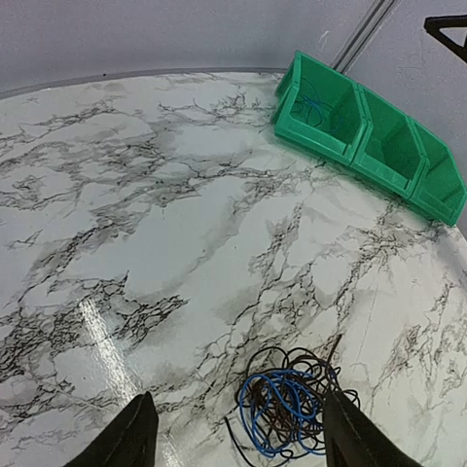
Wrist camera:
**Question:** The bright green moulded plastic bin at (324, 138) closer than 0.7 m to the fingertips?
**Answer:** yes

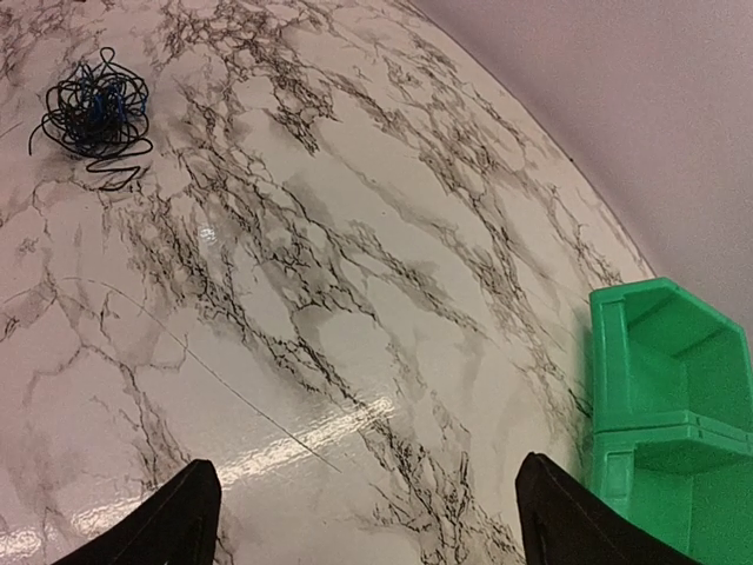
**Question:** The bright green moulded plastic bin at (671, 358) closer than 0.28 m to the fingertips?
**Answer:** no

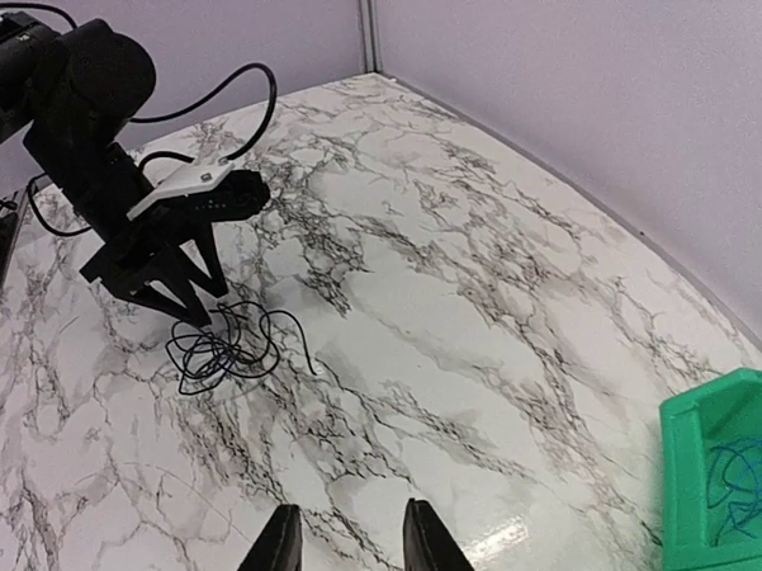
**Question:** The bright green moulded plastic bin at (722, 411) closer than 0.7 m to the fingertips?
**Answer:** yes

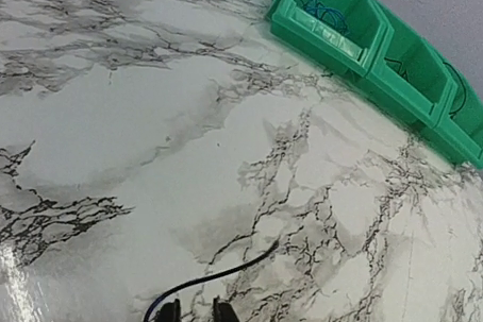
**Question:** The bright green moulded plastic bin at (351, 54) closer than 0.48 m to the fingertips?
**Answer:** yes

